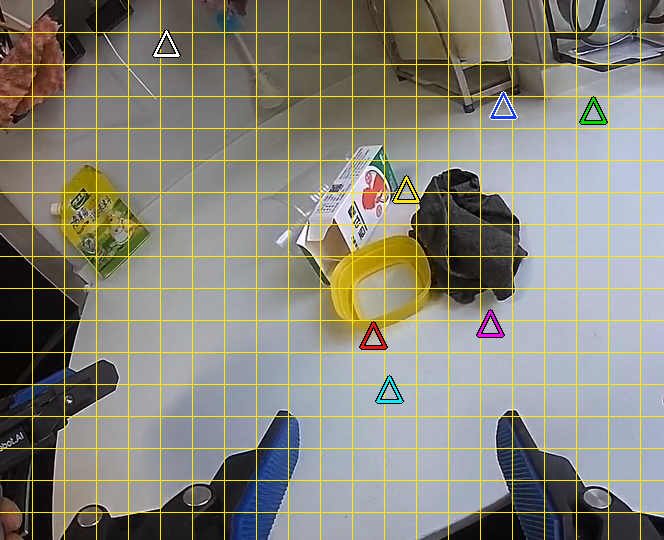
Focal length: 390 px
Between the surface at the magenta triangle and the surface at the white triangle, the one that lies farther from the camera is the surface at the white triangle.
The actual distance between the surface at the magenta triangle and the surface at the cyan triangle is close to 76 mm.
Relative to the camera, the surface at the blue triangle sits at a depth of 399 mm.
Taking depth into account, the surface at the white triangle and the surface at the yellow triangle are 441 mm apart.
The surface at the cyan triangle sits 227 mm from the camera.
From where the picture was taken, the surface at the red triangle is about 261 mm away.
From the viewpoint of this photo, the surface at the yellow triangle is 358 mm away.
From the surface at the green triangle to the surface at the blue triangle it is 109 mm.
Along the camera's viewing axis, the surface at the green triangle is 328 mm out.
